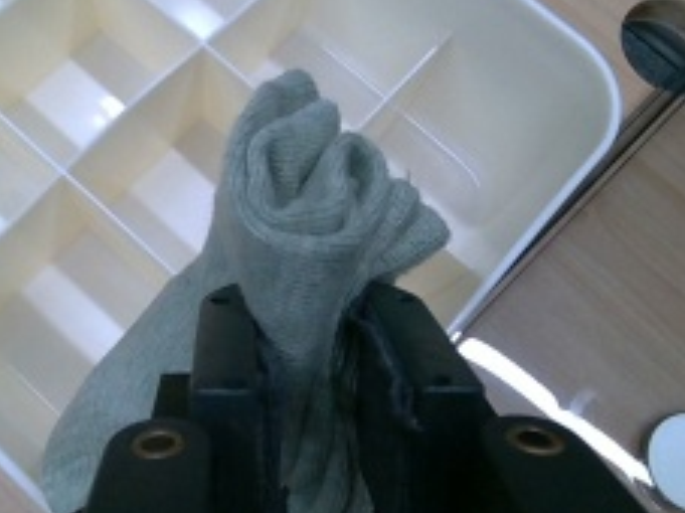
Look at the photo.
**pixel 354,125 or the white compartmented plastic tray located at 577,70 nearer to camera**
The white compartmented plastic tray located at 577,70 is nearer.

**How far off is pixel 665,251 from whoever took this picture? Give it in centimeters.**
Around 28.2cm.

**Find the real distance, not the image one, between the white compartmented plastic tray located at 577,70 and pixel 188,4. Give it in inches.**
Straight line: 6.0in.

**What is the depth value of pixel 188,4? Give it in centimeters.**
That's 26.9cm.

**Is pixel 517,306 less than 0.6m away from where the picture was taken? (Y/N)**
Y

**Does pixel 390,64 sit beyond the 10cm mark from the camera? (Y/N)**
Y

